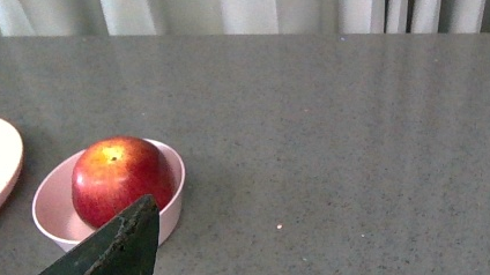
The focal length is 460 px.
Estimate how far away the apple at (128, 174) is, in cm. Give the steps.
Actual span: about 7.2 cm
Edge pixels: (72, 191), (167, 164)
Span in pixels = sqrt((167 - 72)^2 + (191 - 164)^2) = 99 px
Depth = focal length * actual span / span in pixels = 460 * 7.2 / 99 = 33.5 cm
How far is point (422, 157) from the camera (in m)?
0.463
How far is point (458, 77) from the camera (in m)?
0.599
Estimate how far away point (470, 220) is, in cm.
39.4
